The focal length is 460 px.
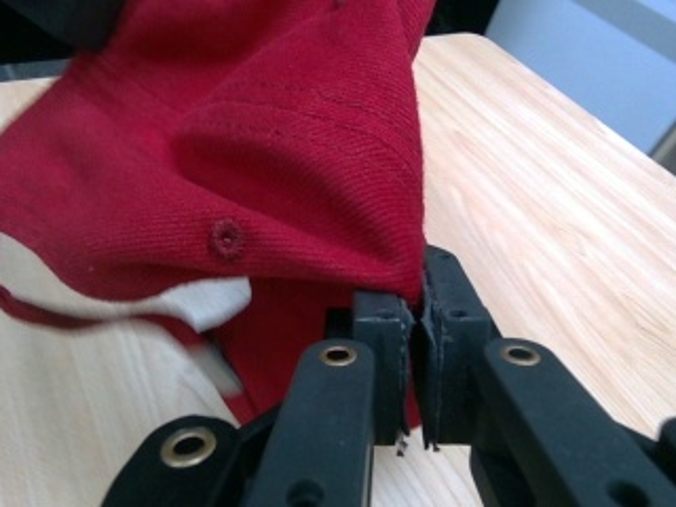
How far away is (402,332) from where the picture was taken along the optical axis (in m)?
0.081

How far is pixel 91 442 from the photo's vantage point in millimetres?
198

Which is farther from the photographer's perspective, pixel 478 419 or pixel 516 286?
pixel 516 286

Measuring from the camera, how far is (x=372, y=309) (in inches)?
3.33

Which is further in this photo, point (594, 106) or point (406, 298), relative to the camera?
point (594, 106)

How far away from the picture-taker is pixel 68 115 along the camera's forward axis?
0.417ft

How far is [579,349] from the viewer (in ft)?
0.888

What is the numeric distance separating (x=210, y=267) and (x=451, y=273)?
0.050 metres

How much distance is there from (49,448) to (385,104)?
198 mm

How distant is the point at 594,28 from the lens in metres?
1.249

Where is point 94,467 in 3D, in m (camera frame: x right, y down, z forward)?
(-0.100, 0.088, 0.192)

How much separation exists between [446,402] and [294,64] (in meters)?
0.074

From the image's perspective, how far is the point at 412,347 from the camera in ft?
0.301

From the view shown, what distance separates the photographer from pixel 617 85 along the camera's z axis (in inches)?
50.49

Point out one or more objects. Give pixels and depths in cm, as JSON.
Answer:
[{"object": "red cloth", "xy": [336, 191], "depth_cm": 8.8}]

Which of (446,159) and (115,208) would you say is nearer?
(115,208)

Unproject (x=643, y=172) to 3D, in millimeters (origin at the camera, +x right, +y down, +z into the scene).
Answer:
(290, -77, 419)

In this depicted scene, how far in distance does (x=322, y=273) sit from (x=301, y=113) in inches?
1.28
